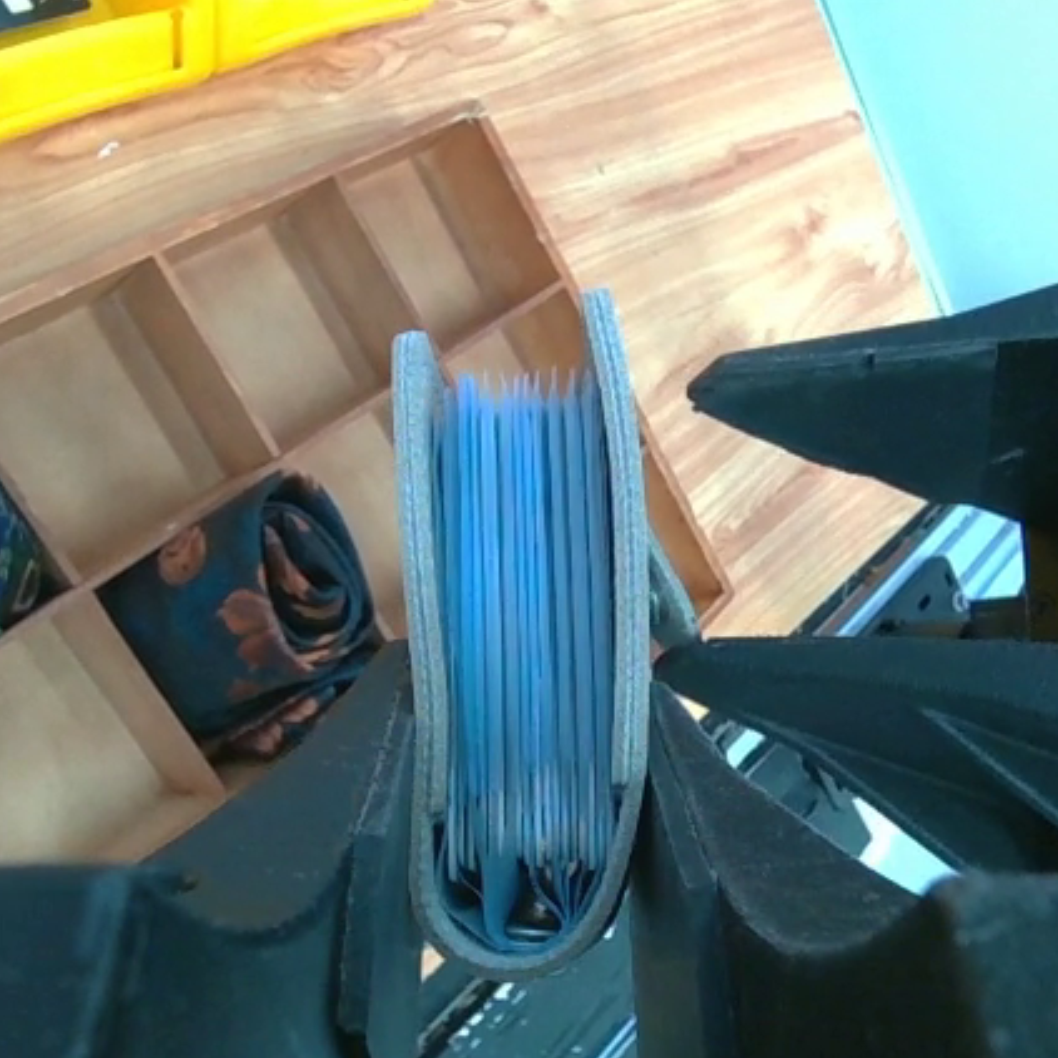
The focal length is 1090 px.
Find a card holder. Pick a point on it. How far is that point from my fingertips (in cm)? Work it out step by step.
Where the fingertips would meet: at (543, 685), depth ≈ 14.9 cm
Card holder: at (532, 577), depth ≈ 11.8 cm
Ahead = object depth − fingertip depth = 11.8 − 14.9 = -3.1 cm
Right of the fingertips ≈ -0.1 cm
Down from the fingertips ≈ -1.5 cm
Straight-line distance = √(ahead² + right² + down²) = √((-3.1)² + (-0.1)² + (-1.5)²) = 3.4 cm
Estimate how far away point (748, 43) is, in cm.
67.3
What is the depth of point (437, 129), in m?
0.450
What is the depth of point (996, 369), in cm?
16.5
